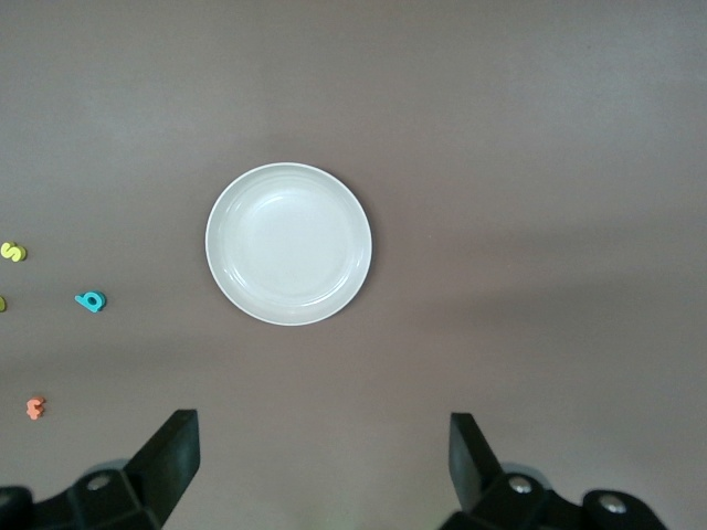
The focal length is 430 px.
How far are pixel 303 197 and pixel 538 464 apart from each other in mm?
502

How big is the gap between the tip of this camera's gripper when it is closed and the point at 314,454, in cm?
49.4

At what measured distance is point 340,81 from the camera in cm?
49.1

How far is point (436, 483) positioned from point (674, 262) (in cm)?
44.0

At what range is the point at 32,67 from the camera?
0.487m

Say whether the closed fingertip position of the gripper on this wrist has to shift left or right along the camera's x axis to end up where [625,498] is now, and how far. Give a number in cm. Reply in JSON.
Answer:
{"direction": "right", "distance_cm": 7.2}

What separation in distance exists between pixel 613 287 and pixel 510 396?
0.198 metres

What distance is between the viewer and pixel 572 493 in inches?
24.46

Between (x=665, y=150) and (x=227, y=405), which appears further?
(x=227, y=405)

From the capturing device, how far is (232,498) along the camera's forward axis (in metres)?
0.628

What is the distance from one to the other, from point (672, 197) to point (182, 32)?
61.4 cm

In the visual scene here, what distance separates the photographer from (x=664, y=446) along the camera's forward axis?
0.601 meters

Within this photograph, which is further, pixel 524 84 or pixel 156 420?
pixel 156 420

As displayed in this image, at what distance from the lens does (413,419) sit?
0.595m

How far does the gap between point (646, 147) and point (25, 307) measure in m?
0.809

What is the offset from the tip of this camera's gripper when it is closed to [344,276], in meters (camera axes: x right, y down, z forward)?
(-0.004, -0.047, 0.374)

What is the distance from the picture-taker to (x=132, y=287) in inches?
21.68

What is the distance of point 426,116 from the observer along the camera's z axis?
50.0cm

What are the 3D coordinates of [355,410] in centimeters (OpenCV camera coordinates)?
(-0.2, 19.9, 59.2)

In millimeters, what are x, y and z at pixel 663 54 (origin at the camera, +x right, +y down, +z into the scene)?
(350, -242, 484)

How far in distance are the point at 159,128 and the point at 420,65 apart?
1.030 feet

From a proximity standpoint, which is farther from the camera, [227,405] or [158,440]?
[227,405]

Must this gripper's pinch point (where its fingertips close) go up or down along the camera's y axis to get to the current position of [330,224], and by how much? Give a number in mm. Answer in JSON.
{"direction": "up", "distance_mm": 111}

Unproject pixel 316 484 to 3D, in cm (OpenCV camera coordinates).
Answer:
(-5.8, 31.8, 62.1)

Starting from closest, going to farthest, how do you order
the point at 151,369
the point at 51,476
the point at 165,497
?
1. the point at 165,497
2. the point at 151,369
3. the point at 51,476

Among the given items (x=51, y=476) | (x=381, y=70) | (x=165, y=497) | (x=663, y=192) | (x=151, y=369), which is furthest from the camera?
(x=51, y=476)

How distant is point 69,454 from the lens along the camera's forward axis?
0.610 metres
